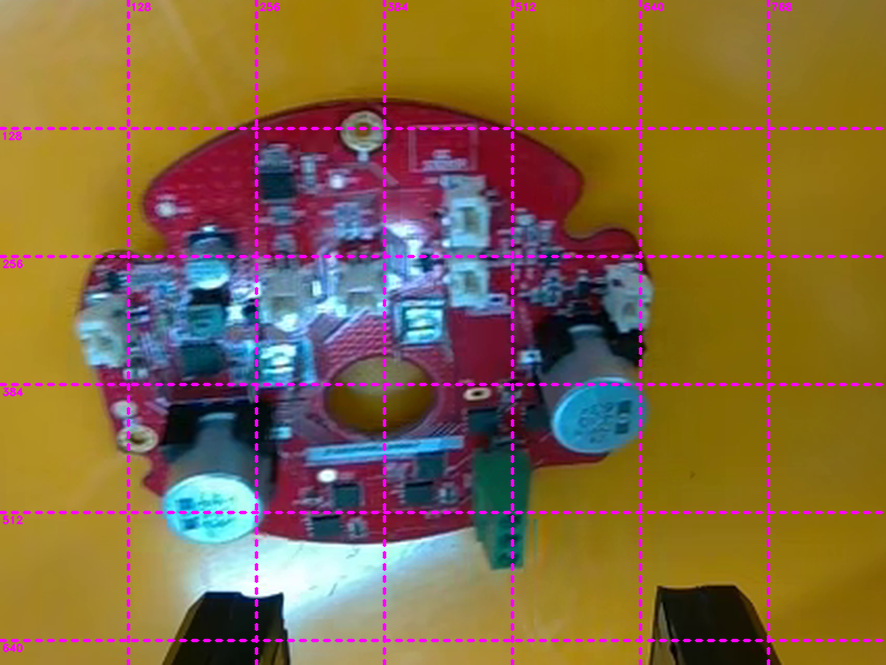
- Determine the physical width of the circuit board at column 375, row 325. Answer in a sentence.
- The circuit board at column 375, row 325 is roughly 89 millimeters across.
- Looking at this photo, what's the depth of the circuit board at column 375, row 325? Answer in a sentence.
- The distance between the lens and the circuit board at column 375, row 325 is 134 millimeters.
